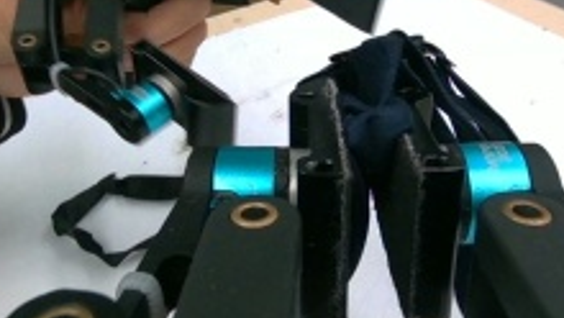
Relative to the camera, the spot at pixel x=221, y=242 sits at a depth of 0.064 metres.
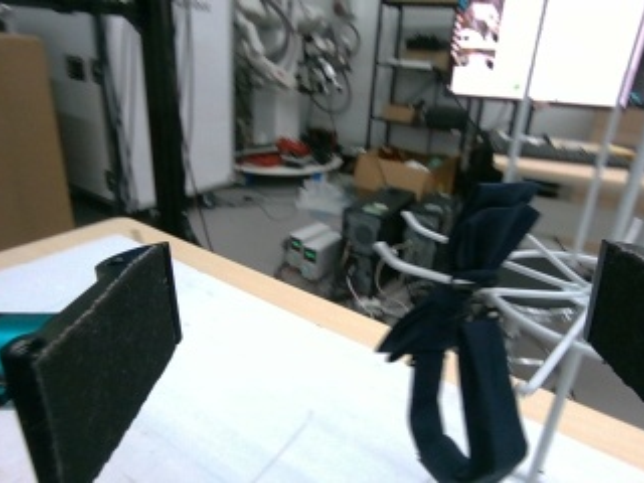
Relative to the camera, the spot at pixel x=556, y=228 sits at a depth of 1.757 metres.
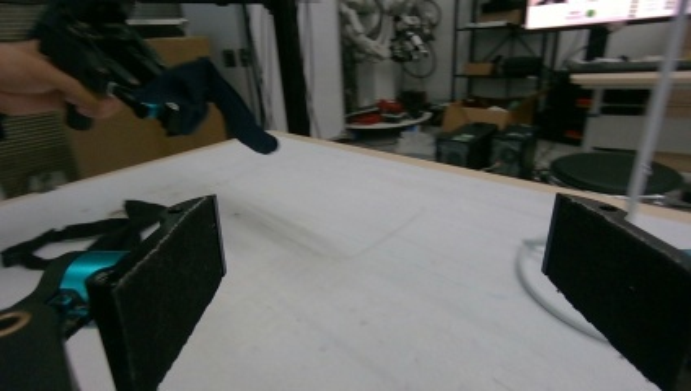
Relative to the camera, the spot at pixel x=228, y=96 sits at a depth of 0.255 metres.
